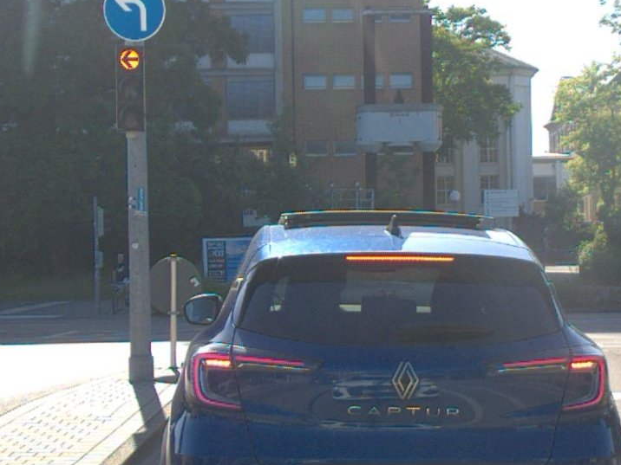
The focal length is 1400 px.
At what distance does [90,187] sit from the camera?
174 ft

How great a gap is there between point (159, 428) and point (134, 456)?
1.42m

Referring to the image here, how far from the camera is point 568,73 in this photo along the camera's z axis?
255 ft

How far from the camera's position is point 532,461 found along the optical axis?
4817 millimetres

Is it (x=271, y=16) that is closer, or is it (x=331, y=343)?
(x=331, y=343)

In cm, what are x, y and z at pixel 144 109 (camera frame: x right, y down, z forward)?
(-626, -445, 5353)

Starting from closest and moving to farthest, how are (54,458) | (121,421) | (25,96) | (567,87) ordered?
(54,458) < (121,421) < (25,96) < (567,87)

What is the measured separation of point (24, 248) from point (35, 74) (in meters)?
6.57

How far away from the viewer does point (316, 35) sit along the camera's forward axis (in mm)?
79614

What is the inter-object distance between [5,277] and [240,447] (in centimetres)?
5460

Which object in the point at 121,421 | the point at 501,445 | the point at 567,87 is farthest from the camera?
the point at 567,87

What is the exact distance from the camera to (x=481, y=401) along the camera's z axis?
4.87m

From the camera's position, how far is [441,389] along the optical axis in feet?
15.9

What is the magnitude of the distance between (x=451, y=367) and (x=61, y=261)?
53.5 m

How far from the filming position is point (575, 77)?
3064 inches

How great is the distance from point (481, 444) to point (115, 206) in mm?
49286

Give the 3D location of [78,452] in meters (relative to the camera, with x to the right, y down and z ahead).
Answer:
(-1.51, 1.37, 9.22)

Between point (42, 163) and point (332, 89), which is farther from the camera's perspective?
point (332, 89)

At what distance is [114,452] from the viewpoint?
9.28 m

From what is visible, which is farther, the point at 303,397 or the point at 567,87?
the point at 567,87

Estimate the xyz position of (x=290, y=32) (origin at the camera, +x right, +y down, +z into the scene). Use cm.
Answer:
(-110, -1085, 7963)

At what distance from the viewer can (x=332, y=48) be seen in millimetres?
79598

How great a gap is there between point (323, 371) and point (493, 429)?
62 cm
